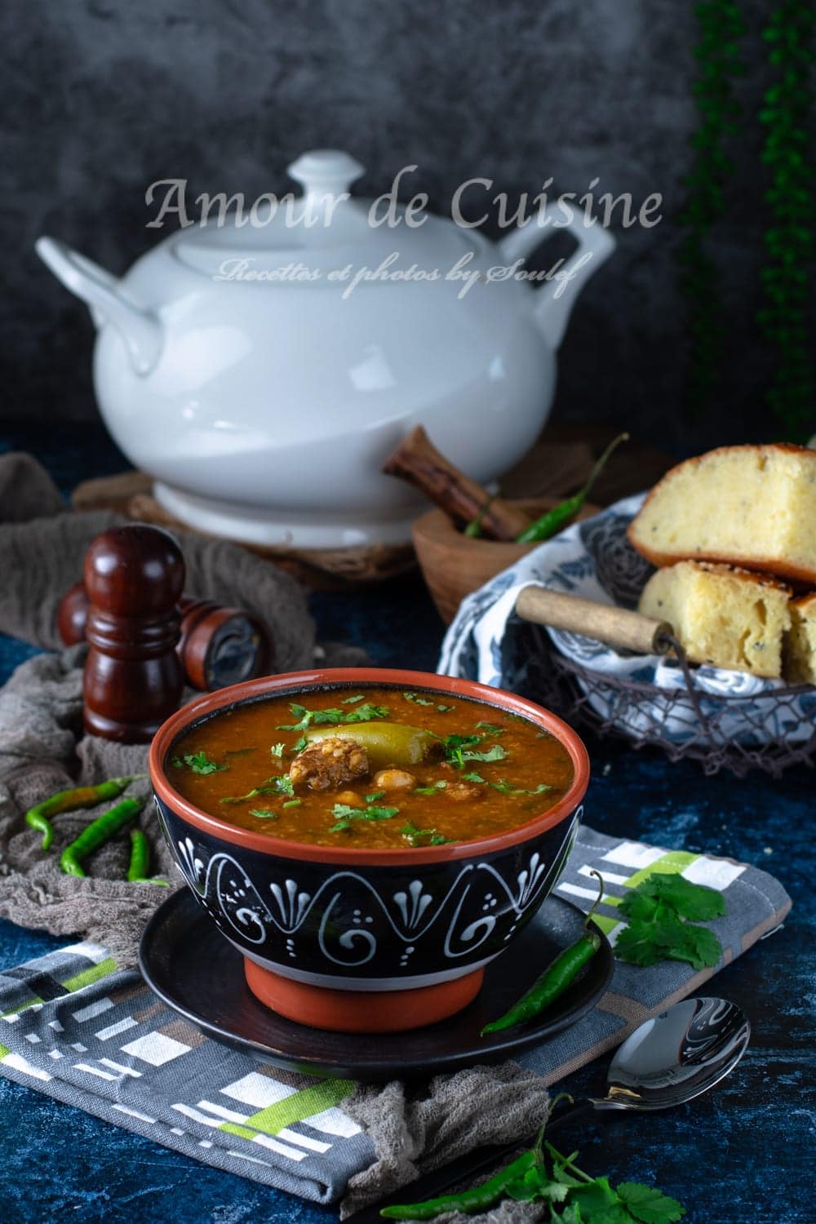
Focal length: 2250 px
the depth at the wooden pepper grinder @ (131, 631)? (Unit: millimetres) 1049
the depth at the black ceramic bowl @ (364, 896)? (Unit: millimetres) 767
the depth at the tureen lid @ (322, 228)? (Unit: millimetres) 1311
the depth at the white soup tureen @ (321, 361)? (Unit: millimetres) 1270
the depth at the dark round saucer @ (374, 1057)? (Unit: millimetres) 791
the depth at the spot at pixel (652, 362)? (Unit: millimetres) 1761
